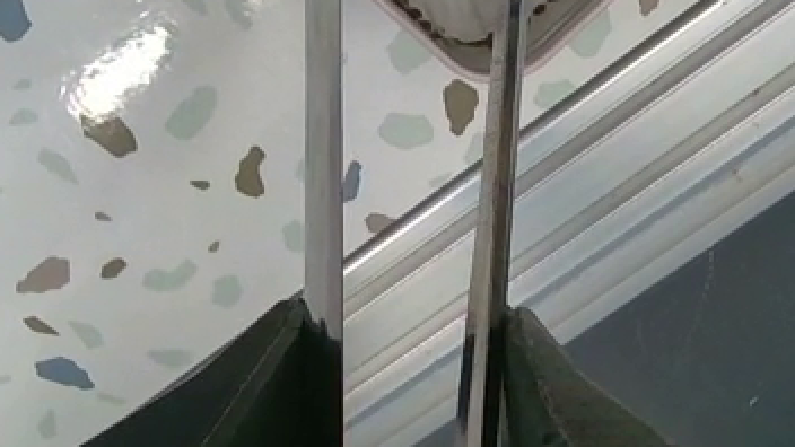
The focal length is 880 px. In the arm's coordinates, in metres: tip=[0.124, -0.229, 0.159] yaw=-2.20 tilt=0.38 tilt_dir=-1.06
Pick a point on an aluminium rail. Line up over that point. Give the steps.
Aluminium rail: at (778, 55)
Spot straight below the gripper: (343, 25)
Offset right in the picture: about 0.152 m
Offset up in the picture: about -0.020 m
Picture right, in the arm's axes = (cos(yaw), sin(yaw)) = (cos(-2.20), sin(-2.20)) = (-0.589, -0.808)
Picture up, in the arm's axes = (-sin(yaw), cos(yaw)) = (0.808, -0.589)
Move = offset right * picture right + offset up * picture up = 0.152 * (-0.589, -0.808) + (-0.020) * (0.808, -0.589) = (-0.106, -0.111) m
Goal = tip + move = (0.124, -0.229) + (-0.106, -0.111) = (0.018, -0.340) m
Distance to move = sqrt((-0.106)^2 + (-0.111)^2) = 0.153 m
Lined up to begin with (within 0.02 m)? 0.153 >= 0.02, so no
